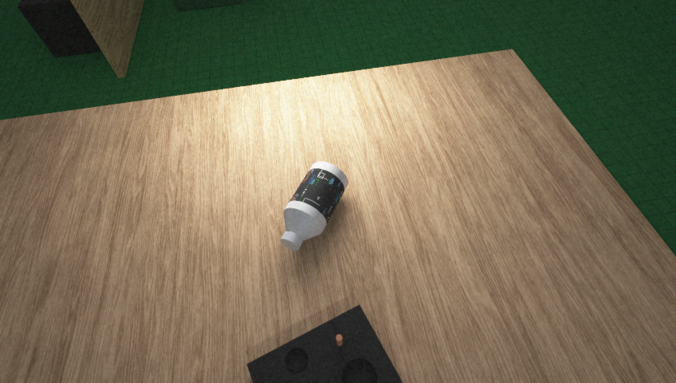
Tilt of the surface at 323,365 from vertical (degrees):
90
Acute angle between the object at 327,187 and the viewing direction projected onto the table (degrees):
27
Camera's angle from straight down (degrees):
35
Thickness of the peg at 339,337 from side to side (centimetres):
0.8
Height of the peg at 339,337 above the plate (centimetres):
2.6
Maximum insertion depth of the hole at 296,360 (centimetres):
0.6
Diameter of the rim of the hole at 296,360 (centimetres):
3.0
